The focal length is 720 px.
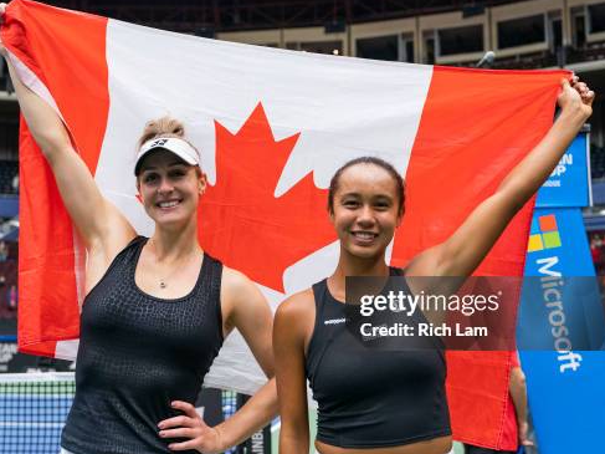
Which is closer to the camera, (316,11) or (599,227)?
(599,227)

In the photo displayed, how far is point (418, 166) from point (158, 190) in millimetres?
1563

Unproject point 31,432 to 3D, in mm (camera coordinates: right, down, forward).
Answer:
(-3196, 2420, 8336)

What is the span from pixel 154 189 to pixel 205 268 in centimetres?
32

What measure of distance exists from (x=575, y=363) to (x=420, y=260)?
229 cm

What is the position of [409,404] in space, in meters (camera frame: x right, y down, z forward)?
(0.31, 0.51, 2.08)

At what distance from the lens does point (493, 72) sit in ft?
11.8

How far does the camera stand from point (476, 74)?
3640 millimetres

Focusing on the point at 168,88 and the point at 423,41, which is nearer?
the point at 168,88

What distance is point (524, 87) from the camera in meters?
3.47

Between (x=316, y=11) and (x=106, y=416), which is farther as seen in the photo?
(x=316, y=11)

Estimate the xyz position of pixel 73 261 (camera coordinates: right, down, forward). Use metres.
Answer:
(-1.03, 0.16, 3.20)

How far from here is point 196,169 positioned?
2509 mm

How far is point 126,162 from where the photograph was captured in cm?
355

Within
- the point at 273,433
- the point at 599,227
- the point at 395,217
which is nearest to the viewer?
the point at 395,217

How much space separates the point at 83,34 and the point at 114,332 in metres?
1.96

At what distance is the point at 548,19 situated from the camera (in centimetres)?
3115

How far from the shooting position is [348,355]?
209 centimetres

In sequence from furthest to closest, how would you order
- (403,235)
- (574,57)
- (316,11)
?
(316,11), (574,57), (403,235)

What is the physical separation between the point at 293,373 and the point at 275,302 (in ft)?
4.14

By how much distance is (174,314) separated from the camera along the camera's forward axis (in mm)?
2270

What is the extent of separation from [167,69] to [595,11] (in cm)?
3099

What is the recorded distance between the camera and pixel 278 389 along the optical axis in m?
2.29
